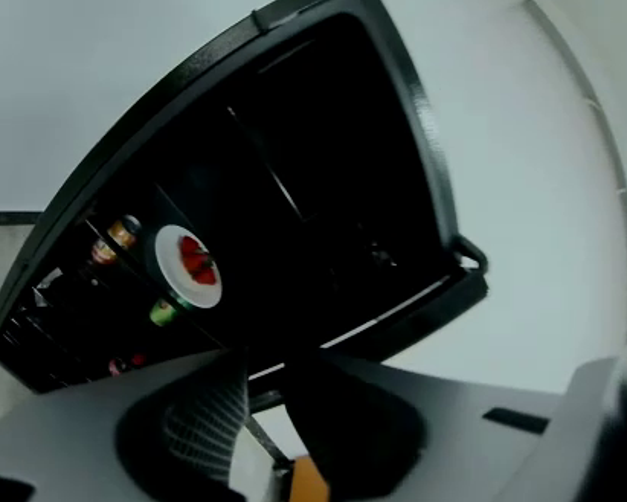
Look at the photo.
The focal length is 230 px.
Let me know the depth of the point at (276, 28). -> 14.2 centimeters
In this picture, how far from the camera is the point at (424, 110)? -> 20.5 centimeters
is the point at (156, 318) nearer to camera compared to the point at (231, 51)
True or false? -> false
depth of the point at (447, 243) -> 30.1 centimeters
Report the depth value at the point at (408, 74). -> 18.1 centimeters
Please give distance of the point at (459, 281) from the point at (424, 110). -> 21.2 centimeters
